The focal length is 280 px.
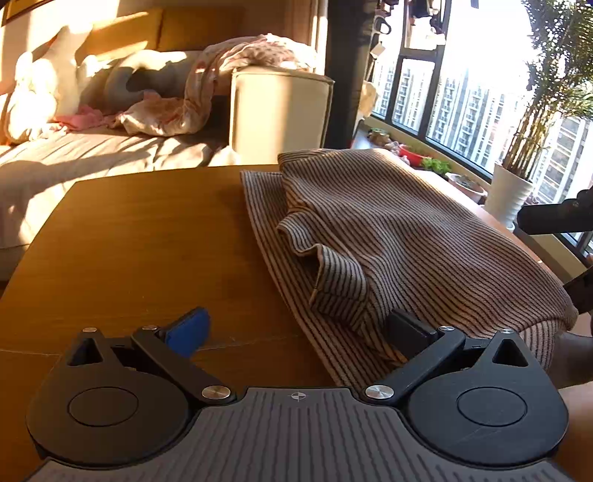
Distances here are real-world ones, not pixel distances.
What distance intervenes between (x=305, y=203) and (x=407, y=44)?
340.2 centimetres

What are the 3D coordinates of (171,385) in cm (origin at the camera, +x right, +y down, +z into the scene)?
(-3.3, 3.7, 6.1)

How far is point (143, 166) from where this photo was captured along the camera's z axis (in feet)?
1.868

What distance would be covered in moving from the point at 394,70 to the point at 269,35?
9.783ft

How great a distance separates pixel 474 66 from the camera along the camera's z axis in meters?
1.735

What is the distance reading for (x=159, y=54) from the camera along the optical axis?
2.693 feet

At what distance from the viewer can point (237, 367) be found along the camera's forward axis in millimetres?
135

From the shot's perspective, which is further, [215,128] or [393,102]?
[393,102]

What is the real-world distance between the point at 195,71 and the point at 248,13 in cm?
80.4

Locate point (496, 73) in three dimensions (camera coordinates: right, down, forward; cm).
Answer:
(169.4, -145.5, 154.2)

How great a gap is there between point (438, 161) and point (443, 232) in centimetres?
237.6

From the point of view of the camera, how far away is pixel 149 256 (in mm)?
194

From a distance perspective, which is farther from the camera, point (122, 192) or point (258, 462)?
point (122, 192)

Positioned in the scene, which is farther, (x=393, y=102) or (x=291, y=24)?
(x=393, y=102)

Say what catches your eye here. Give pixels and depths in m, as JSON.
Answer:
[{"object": "striped sweater", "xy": [400, 237], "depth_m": 0.187}, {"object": "sofa", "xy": [278, 111], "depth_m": 0.599}, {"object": "sleeve", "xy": [334, 282], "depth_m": 0.152}, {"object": "white pot", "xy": [508, 197], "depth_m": 1.365}, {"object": "blanket", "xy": [199, 92], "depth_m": 0.586}]

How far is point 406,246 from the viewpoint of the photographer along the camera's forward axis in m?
0.183

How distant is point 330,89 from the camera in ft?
1.950

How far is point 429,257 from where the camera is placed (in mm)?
173
